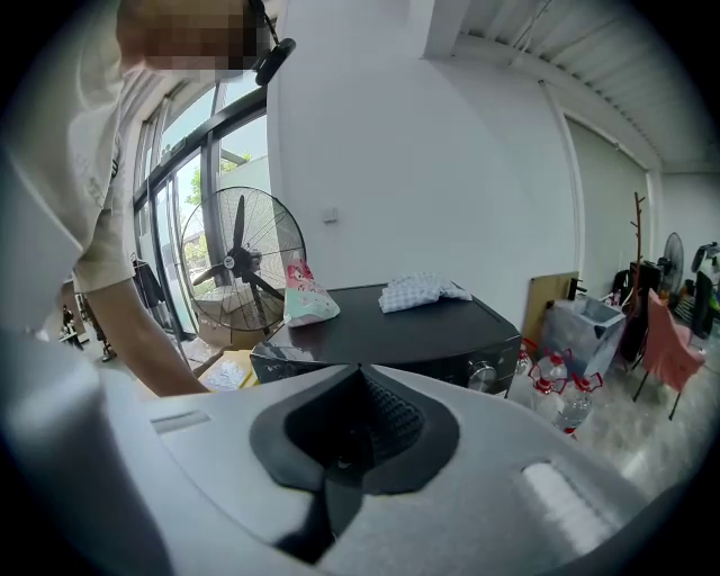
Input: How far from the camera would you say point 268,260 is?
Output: It's 97.1 cm away.
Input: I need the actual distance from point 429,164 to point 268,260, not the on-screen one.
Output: Best guess: 109.7 cm.
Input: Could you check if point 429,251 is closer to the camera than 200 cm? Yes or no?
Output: Yes.
